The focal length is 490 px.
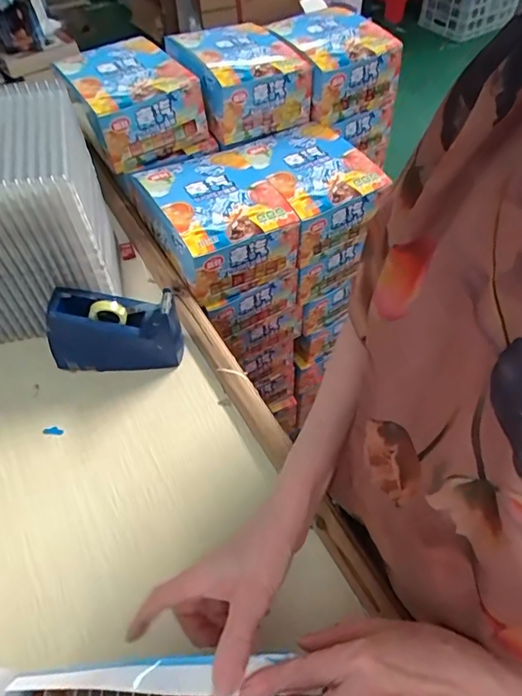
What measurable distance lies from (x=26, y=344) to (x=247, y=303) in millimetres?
279

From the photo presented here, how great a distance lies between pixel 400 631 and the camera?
0.311m

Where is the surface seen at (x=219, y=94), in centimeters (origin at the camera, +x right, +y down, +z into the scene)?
(-5.8, -35.6, 67.6)

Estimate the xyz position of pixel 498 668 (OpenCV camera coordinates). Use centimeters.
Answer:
(14.0, 18.9, 29.0)

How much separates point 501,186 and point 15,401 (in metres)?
0.512

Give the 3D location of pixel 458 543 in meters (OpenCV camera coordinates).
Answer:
(0.108, 0.106, 0.267)

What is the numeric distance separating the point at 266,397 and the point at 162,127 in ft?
1.619

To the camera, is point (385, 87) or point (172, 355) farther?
point (385, 87)

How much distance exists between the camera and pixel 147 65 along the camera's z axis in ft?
2.254

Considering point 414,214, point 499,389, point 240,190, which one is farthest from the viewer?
point 240,190

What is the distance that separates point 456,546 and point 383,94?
727 millimetres

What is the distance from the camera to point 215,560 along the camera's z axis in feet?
1.177

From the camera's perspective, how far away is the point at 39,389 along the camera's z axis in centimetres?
54.8

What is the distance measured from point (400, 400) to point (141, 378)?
1.152ft

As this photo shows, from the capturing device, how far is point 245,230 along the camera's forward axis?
0.602m

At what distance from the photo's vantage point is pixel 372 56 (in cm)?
71.1

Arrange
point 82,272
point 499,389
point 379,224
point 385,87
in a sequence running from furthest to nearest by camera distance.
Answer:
point 385,87 > point 82,272 > point 379,224 > point 499,389

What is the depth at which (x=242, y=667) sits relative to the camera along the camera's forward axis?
0.318 m

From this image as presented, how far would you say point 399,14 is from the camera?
2379 mm

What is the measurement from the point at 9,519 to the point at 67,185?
0.310m

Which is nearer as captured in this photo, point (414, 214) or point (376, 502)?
point (414, 214)

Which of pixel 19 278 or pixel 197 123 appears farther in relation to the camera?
pixel 197 123

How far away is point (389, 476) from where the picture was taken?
0.312 meters
